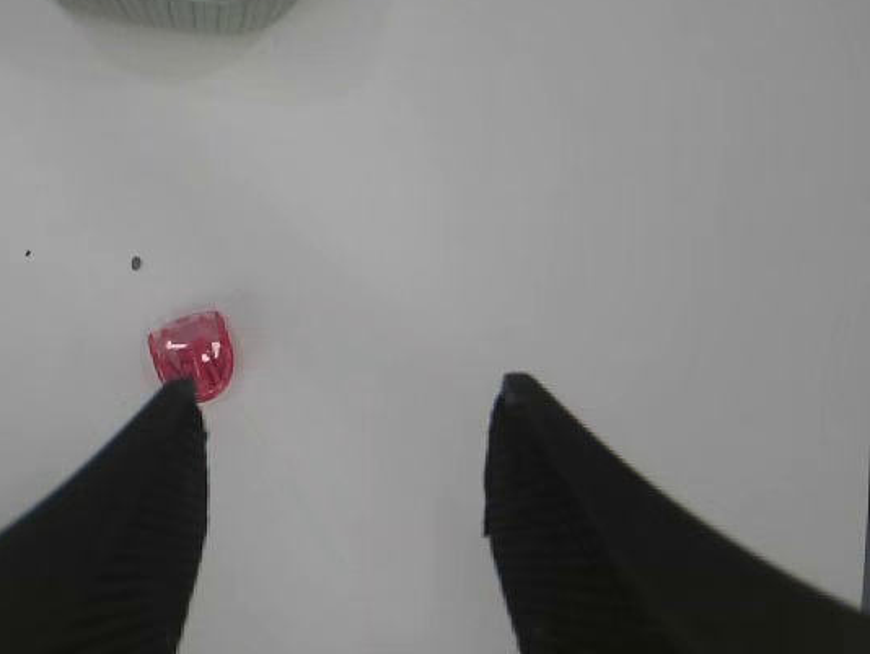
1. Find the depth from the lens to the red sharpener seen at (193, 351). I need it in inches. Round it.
Approximately 15 inches.
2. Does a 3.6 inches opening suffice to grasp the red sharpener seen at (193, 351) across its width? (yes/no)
Yes.
